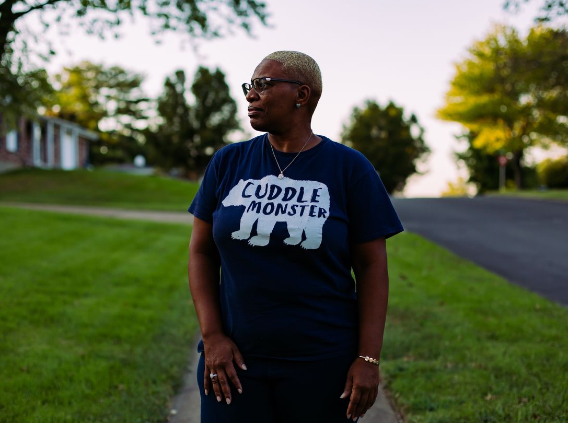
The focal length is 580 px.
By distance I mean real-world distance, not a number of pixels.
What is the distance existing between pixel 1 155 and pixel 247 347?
111 feet

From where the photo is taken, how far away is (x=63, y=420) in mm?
3834

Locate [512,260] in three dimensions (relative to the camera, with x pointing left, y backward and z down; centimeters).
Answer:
(-395, -1016, 85)

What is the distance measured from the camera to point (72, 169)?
34469 millimetres

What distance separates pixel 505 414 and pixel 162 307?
14.6 feet

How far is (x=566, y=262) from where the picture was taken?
9778mm

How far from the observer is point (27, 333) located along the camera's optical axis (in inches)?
223

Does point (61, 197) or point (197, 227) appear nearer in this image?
point (197, 227)

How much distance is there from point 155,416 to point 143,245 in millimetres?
7934

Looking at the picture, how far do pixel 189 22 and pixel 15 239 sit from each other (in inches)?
400

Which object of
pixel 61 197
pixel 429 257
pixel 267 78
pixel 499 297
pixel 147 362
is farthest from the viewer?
pixel 61 197

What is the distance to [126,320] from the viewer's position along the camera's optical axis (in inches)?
252

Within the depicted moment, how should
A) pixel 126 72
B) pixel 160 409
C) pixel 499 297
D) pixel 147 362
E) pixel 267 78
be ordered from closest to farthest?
pixel 267 78
pixel 160 409
pixel 147 362
pixel 499 297
pixel 126 72

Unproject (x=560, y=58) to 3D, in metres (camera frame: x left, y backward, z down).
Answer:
(-4.43, -9.38, -2.45)

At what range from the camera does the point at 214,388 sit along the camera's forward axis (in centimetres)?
209

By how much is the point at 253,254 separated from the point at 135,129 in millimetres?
60820

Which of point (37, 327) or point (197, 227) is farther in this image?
point (37, 327)

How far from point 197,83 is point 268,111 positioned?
4897cm

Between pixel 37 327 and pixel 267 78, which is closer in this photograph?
pixel 267 78

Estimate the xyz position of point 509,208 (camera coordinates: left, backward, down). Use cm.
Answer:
(-722, -1880, -11)

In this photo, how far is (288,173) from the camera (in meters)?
2.13

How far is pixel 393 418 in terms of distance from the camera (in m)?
4.21

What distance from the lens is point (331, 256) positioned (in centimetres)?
205
